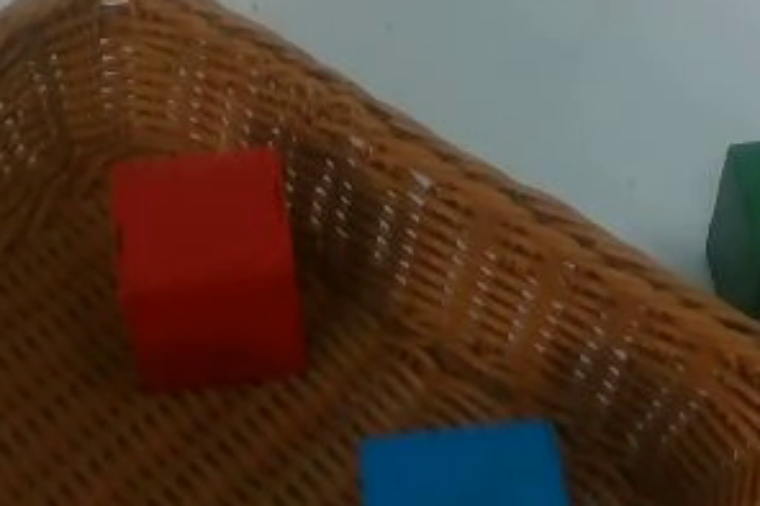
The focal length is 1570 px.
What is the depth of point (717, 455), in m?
0.425
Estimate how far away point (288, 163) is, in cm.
49.3
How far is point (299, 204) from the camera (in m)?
0.497
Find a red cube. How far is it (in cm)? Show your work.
Location: (201, 219)
Edges: (194, 156), (219, 380)
Apparent size = sqrt((219 - 194)^2 + (380 - 156)^2) = 225 px
Real size ≈ 6.7 cm
Distance from the camera = focal length * real size / apparent size = 1570 * 6.7 / 225 = 46.8 cm
